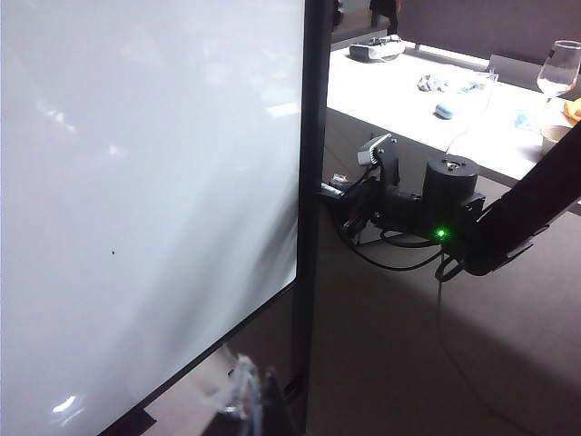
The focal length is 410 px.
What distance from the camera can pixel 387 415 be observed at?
1.226 metres

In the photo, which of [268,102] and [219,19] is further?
[268,102]

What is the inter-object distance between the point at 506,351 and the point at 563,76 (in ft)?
2.913

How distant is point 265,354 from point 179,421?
0.332m

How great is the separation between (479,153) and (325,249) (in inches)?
37.77

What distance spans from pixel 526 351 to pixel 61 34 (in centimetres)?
157.4

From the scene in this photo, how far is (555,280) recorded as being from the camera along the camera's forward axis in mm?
1685

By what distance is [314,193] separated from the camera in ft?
2.072

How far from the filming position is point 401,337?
57.31 inches

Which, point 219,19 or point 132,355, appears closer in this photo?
point 219,19

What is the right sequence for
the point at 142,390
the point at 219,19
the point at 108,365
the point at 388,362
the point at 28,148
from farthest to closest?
the point at 388,362 > the point at 142,390 > the point at 108,365 > the point at 219,19 > the point at 28,148

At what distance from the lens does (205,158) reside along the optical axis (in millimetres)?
454

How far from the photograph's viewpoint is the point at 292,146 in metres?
0.566

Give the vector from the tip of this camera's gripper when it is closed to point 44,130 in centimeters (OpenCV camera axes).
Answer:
(-18.7, -10.7, 22.5)

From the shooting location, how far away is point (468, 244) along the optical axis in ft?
1.616

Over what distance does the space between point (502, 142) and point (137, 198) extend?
93.6 cm

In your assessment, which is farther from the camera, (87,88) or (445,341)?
(445,341)

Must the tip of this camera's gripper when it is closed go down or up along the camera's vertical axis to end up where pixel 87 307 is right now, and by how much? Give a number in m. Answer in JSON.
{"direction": "down", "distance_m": 0.051}

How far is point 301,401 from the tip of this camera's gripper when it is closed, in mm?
1008

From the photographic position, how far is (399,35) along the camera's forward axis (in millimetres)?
1756

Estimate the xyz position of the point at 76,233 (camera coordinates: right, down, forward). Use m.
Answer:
(-0.200, 0.013, 0.374)

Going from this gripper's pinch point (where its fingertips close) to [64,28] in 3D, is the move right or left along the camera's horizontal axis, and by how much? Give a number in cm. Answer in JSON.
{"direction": "left", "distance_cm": 16.2}

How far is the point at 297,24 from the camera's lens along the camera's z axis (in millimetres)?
478

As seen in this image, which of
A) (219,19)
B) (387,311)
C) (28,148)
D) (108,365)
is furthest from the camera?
(387,311)

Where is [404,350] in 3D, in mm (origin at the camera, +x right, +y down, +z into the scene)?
(363, 448, 1412)

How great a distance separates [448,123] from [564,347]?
0.914 meters

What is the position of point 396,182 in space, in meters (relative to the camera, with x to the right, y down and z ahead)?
(0.140, -0.053, 0.589)
